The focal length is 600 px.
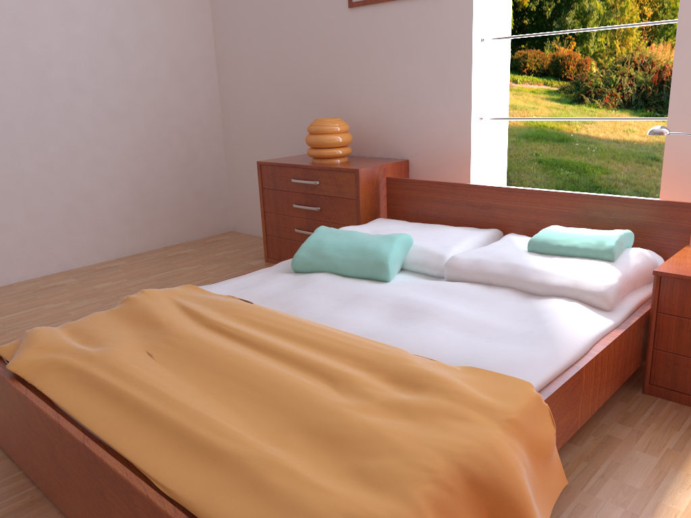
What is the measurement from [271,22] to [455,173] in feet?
5.30

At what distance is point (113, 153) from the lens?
3.81 metres

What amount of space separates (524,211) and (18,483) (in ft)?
6.90

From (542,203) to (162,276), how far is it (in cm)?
215

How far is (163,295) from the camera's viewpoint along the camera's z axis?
2.10 m

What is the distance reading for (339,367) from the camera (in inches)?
58.3

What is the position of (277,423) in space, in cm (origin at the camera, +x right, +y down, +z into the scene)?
(-15, 35, 128)

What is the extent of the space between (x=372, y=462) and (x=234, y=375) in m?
0.50

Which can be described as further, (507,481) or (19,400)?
(19,400)

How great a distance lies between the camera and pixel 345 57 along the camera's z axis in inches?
135

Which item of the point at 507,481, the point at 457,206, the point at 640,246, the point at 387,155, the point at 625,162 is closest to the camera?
the point at 507,481

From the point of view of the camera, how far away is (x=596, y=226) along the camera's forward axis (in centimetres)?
241

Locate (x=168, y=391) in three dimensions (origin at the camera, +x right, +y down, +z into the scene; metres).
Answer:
(-0.42, 0.32, 1.42)

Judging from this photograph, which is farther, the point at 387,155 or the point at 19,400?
the point at 387,155

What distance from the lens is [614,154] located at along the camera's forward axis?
450 centimetres

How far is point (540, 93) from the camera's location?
4.68 m

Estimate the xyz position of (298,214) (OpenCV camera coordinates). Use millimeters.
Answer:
(-266, -255, 3394)

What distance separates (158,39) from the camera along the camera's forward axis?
391cm

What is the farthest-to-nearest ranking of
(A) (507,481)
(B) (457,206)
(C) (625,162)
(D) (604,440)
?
(C) (625,162)
(B) (457,206)
(D) (604,440)
(A) (507,481)

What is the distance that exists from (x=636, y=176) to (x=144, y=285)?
11.6 feet

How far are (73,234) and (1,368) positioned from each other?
220cm

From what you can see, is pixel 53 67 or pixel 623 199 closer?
pixel 623 199

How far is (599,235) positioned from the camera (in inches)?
83.3
